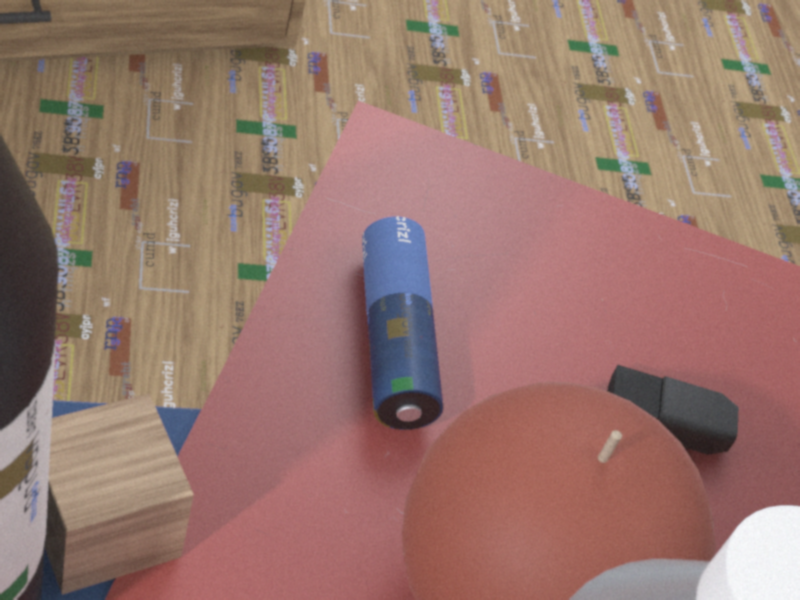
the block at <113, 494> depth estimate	352 mm
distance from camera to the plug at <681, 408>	439 mm
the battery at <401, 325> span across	20 mm
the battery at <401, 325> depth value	425 mm
